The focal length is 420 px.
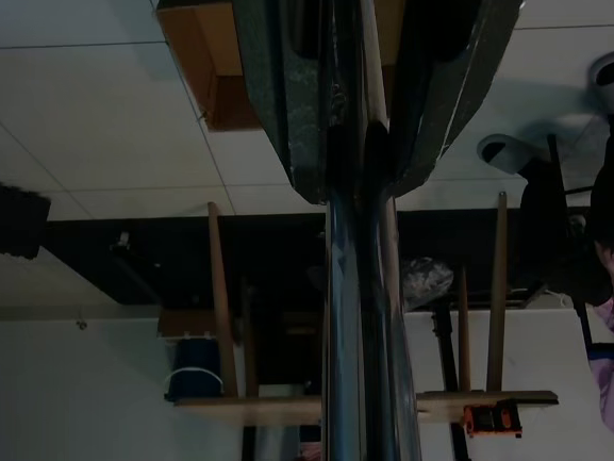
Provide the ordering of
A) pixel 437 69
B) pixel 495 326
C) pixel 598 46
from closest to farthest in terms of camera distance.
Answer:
pixel 437 69
pixel 598 46
pixel 495 326

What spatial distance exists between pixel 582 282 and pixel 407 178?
3.596 ft

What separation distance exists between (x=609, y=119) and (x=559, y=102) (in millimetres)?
127

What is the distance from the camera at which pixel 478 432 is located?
3.757ft

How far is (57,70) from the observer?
1016 mm

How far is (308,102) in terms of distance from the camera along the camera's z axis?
0.069 m

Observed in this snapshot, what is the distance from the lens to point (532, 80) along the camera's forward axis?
1.019 m

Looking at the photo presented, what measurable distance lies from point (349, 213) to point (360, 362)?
30mm

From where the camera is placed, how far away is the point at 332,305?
83 millimetres

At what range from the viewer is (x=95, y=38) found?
94.4 cm

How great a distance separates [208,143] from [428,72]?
4.001 feet

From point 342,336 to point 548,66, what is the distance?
114.0 centimetres

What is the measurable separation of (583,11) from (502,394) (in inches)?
36.78

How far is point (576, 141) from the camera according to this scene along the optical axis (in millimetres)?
1197

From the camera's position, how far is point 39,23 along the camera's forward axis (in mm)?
919

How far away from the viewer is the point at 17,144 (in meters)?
1.242

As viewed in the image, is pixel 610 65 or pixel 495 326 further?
pixel 495 326

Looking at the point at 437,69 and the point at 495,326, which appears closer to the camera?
the point at 437,69

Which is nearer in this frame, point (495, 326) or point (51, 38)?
point (51, 38)

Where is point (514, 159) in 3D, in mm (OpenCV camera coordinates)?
(588, -203, 1186)

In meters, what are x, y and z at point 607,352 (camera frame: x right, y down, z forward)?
(0.837, 0.341, 1.141)

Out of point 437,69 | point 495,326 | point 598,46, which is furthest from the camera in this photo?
point 495,326

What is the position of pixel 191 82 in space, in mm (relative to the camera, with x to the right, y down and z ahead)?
(-225, -288, 838)
